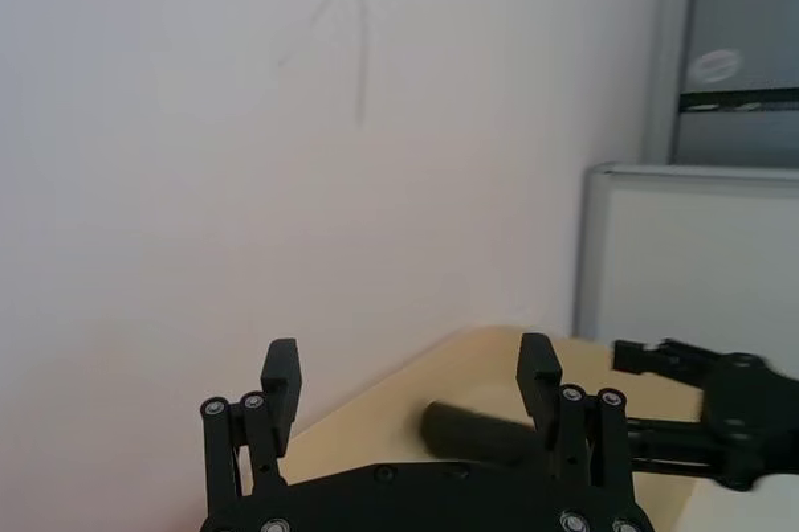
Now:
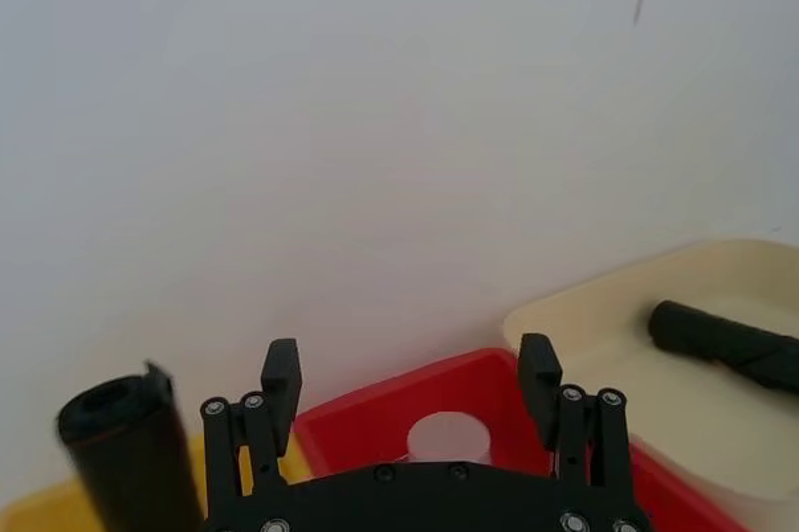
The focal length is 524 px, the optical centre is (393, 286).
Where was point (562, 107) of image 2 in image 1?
[293, 218]
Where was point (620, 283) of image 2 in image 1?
[385, 396]
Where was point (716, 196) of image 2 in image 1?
[464, 291]
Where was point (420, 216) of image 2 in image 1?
[115, 368]
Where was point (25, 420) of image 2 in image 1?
out of view
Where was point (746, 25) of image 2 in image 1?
[466, 133]
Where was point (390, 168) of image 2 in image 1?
[54, 314]
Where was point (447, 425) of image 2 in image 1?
out of view
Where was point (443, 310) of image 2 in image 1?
[167, 478]
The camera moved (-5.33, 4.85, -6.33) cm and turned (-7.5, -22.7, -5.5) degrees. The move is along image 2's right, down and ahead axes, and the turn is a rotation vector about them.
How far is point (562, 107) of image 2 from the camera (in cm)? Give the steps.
Same point in image 1: (293, 218)
Lens distortion: small
Corrected for the turn = (293, 218) rotated by (7.5, 22.7, 5.5) degrees = (514, 146)
Disparity in x = 514 − 562 = -48 px
Pixels from centre = 514 − 393 = 121 px
Depth = (focal length × move right − pixels from centre × move ahead) ÷ disparity = (524 × (-5.33) − 121 × (-6.33)) ÷ (-48) = (-2792.92 − (-765.93)) ÷ (-48) = -2026.99 ÷ (-48) = 42.2 cm
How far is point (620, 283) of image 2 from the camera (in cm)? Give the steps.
Same point in image 1: (385, 396)
Lens distortion: small
Corrected for the turn = (385, 396) rotated by (7.5, 22.7, 5.5) degrees = (593, 340)
Disparity in y = 340 − 283 = 57 px
Pixels from centre = 340 − 286 = 54 px
Depth = (focal length × move down − pixels from centre × move ahead) ÷ disparity = (524 × 4.85 − 54 × (-6.33)) ÷ 57 = (2541.4 − (-341.82)) ÷ 57 = 2883.22 ÷ 57 = 50.6 cm
